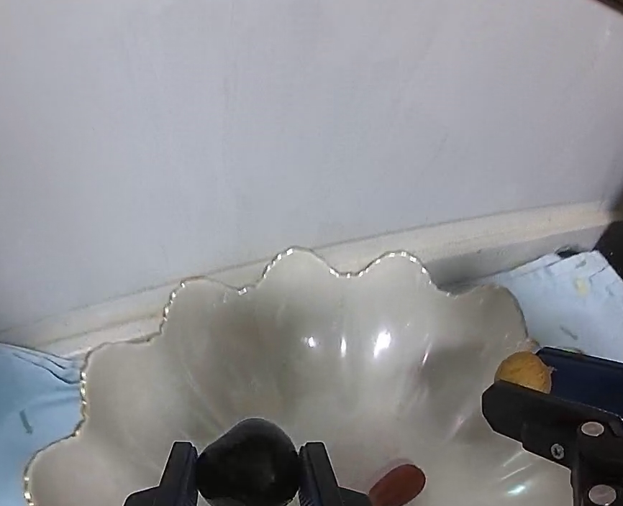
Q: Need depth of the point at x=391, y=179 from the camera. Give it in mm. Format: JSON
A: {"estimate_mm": 267}
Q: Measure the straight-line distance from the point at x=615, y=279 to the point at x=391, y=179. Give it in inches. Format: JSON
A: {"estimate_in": 9.1}
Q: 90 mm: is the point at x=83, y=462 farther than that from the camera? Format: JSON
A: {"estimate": true}
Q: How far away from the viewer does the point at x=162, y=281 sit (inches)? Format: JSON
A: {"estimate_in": 9.4}
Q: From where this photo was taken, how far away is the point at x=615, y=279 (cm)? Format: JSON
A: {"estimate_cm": 32.1}
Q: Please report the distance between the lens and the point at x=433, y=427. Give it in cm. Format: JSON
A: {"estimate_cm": 23.1}
